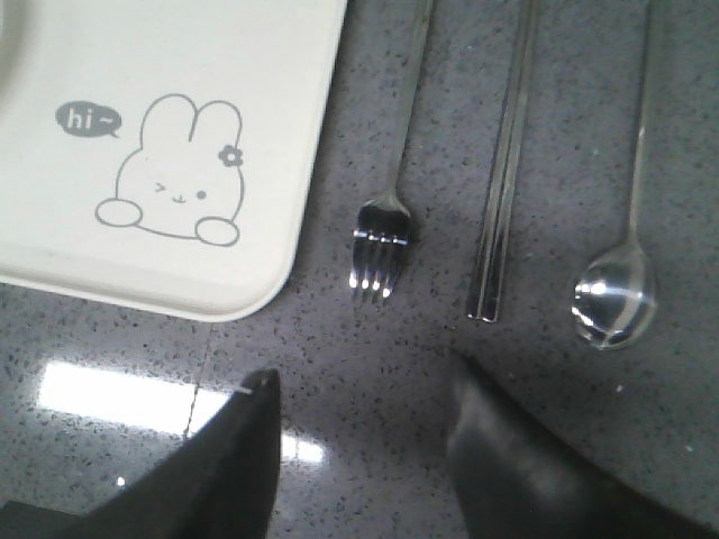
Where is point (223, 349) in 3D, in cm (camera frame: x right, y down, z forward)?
(-6.1, 4.3, 25.3)

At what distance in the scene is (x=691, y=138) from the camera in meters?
0.272

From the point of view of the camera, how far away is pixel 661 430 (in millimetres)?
248

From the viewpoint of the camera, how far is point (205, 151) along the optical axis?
26.8 centimetres

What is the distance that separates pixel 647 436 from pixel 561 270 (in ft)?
0.268

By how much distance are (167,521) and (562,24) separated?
29.2 centimetres

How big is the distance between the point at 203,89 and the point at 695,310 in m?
0.256

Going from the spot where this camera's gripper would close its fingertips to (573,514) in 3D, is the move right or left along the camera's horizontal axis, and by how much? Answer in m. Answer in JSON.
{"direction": "right", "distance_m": 0.022}

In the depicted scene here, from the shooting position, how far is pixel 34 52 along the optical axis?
276 millimetres

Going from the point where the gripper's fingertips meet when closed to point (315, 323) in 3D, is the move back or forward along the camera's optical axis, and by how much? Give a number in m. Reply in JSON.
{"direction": "forward", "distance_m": 0.139}

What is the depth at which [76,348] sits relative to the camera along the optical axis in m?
0.253

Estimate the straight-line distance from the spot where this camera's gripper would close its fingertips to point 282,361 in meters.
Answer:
0.141

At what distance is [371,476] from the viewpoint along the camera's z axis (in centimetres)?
24.4

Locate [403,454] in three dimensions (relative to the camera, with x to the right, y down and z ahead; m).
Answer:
(0.021, 0.087, 0.246)

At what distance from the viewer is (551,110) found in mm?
274

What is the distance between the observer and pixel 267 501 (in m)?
0.101

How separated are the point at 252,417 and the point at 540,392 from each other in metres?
0.192

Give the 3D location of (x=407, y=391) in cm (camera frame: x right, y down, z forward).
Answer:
(2.3, 6.1, 25.0)

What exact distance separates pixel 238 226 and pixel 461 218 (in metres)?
0.106

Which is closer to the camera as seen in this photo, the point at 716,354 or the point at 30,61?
the point at 716,354

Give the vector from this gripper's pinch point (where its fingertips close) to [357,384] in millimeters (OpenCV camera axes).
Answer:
(-2, 26, 134)

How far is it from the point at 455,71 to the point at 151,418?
0.219 meters

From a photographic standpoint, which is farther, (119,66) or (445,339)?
(119,66)

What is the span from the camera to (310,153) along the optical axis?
258 millimetres
